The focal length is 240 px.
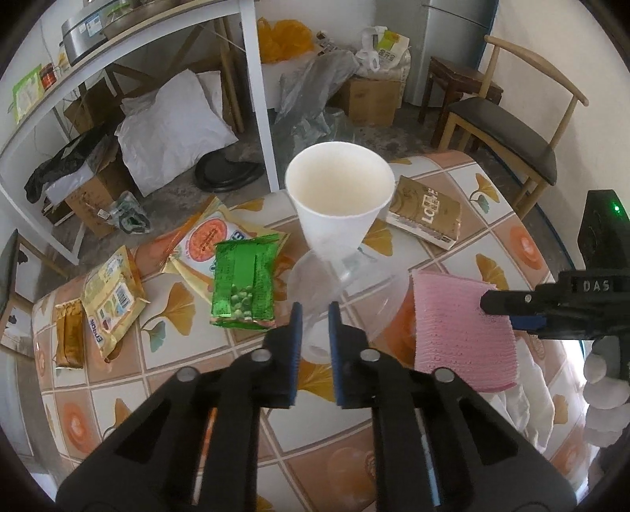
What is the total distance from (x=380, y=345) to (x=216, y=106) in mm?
1162

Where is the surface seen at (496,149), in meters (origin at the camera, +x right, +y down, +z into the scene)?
(0.522, -0.295, 0.516)

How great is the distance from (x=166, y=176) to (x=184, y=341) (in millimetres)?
1066

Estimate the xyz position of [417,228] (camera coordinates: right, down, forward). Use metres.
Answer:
(0.095, -0.021, 0.214)

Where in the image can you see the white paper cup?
(339, 193)

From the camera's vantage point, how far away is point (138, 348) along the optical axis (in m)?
0.169

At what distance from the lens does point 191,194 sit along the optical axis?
0.934 metres

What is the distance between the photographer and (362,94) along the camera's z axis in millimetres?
1001

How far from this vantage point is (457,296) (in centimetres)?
16.9

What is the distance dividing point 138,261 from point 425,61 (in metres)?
1.559

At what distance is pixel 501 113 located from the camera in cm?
58.0

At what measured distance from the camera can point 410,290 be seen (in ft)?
0.652

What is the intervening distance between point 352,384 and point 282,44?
148.7 cm

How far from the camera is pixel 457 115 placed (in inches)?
21.68

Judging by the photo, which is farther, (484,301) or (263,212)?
(263,212)

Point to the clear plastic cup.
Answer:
(347, 292)

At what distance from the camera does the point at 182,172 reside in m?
0.999

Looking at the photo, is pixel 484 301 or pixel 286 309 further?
pixel 286 309
